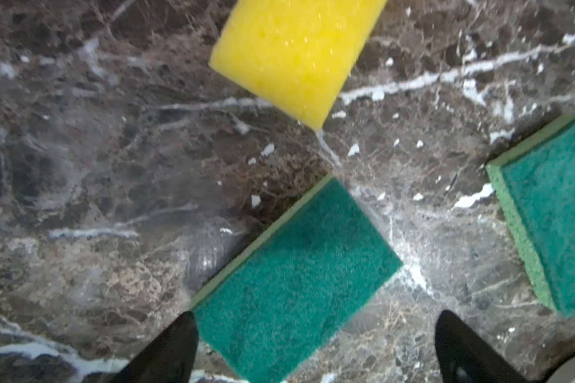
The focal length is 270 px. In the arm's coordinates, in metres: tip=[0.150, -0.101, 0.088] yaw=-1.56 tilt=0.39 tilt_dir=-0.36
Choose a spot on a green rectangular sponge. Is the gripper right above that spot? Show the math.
Green rectangular sponge: at (551, 177)
Going straight down, the gripper lands at: (294, 253)
Error right in the image ≈ 0.165 m
Error up in the image ≈ 0.038 m
Image right, in the arm's axes = (cos(yaw), sin(yaw)) = (cos(-1.56), sin(-1.56)) = (0.011, -1.000)
Image up, in the arm's axes = (-sin(yaw), cos(yaw)) = (1.000, 0.011)
Move = error right × image right + error up × image up = 0.165 × (0.011, -1.000) + 0.038 × (1.000, 0.011) = (0.040, -0.165) m
Target = tip + move = (0.150, -0.101) + (0.040, -0.165) = (0.190, -0.266) m
Length of the move = √(0.040² + (-0.165)²) = 0.170 m
Lined up (within 0.02 m)? 0.170 ≥ 0.02, so no
